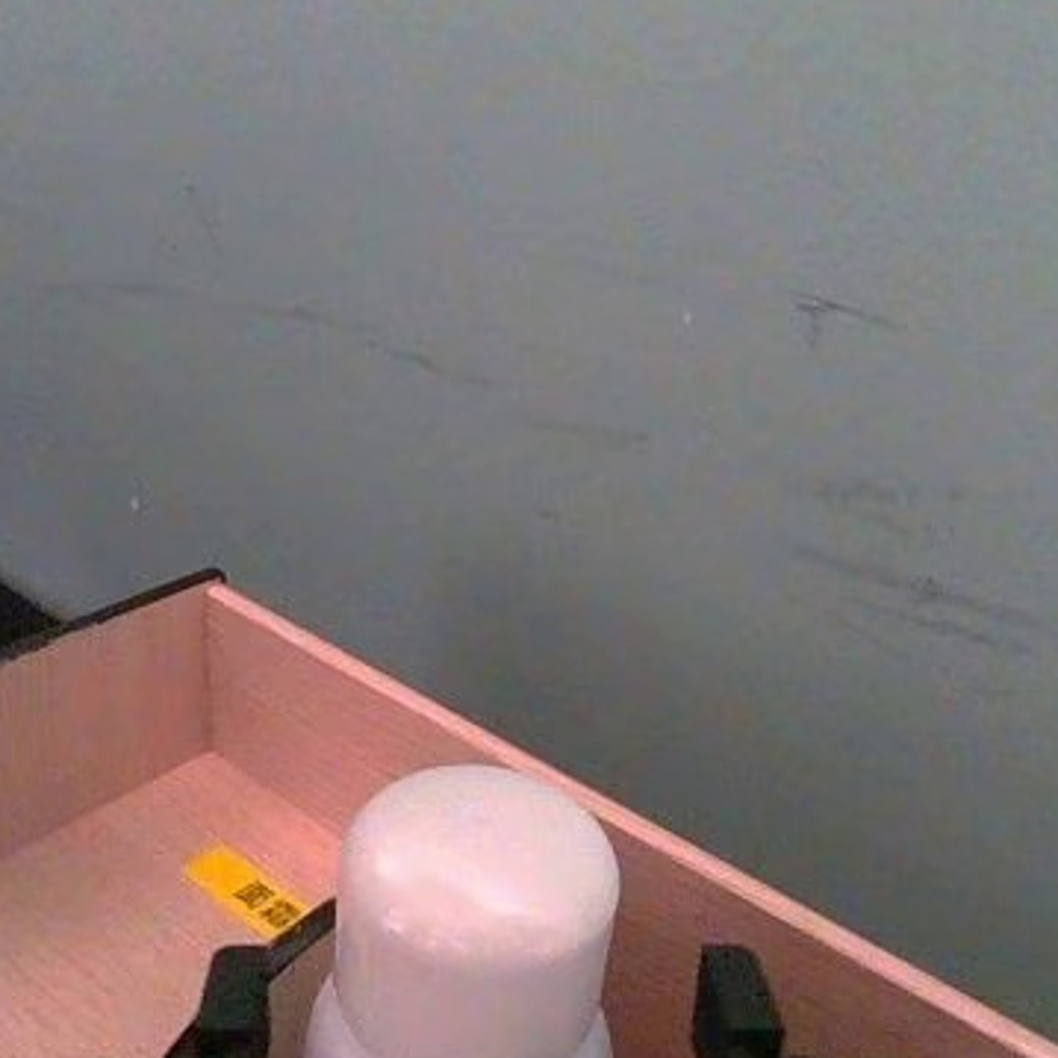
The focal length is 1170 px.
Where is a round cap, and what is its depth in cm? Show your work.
Position in the image: (478, 882)
Edge pixels: (337, 926), (608, 926)
Size in pixels = 608 - 337 = 271 px
Real size ~ 3.4 cm
Depth = focal length * real size / size in pixels = 1170 * 3.4 / 271 = 14.7 cm
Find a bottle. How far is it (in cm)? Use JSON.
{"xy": [458, 1047], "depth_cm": 14.0}
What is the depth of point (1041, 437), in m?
0.247
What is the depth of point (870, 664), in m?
0.292
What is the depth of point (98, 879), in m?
0.286
